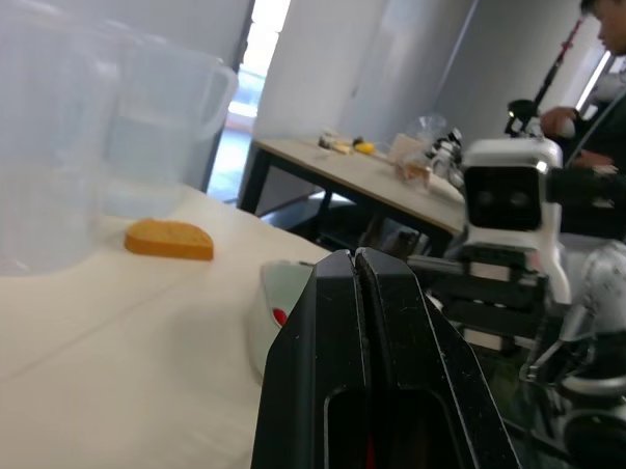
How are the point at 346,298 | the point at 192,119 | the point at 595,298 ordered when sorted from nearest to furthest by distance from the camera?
the point at 346,298 < the point at 595,298 < the point at 192,119

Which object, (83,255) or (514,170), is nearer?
(514,170)

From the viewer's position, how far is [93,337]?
1.249ft

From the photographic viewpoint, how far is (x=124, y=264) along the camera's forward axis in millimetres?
505

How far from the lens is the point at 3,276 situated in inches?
16.41

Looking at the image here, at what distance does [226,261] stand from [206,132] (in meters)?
0.231

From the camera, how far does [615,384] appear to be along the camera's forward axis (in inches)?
11.92

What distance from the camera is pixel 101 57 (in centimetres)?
36.3

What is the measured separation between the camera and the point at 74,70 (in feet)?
1.155

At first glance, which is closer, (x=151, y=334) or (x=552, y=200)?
(x=552, y=200)

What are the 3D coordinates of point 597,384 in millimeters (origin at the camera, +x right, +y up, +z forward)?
(217, -114, 307)

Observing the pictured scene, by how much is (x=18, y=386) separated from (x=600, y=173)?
1.341 feet

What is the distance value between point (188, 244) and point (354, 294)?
519 millimetres

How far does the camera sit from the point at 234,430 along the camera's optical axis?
13.31 inches

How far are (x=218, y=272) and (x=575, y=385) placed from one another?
0.421 meters

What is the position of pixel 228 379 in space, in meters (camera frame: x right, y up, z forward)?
(-0.080, -0.137, 0.388)

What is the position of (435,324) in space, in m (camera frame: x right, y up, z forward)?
(0.020, -0.015, 0.068)

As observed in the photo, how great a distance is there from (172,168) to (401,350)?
2.047 feet

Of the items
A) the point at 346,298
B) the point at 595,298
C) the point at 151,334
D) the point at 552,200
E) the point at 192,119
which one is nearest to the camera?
the point at 346,298

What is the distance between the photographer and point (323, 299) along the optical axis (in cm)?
7.0

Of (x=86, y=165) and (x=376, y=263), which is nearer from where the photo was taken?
(x=376, y=263)

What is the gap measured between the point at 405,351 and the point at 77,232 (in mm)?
479

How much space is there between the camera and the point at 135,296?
457 mm
